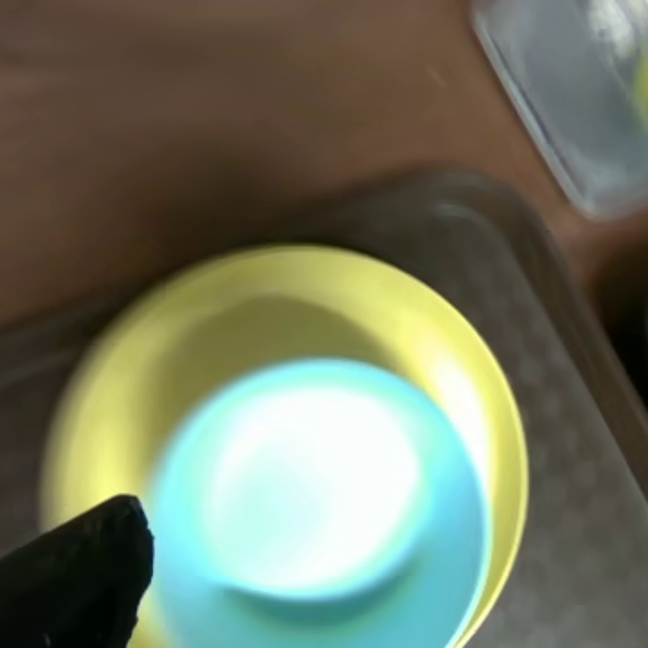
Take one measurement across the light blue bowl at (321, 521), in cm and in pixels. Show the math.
True span ~ 13.0 cm
Edge pixels: (155, 503), (486, 503)
Span in pixels = 486 - 155 = 331 px
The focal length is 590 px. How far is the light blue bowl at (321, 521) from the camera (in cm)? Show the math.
Depth = focal length * true span / span in pixels = 590 * 13.0 / 331 = 23.2 cm
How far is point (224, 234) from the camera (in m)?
0.27
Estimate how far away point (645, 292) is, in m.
0.30
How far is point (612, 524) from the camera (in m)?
0.27
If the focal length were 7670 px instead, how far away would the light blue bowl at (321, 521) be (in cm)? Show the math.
Depth = focal length * true span / span in pixels = 7670 * 13.0 / 331 = 301.2 cm
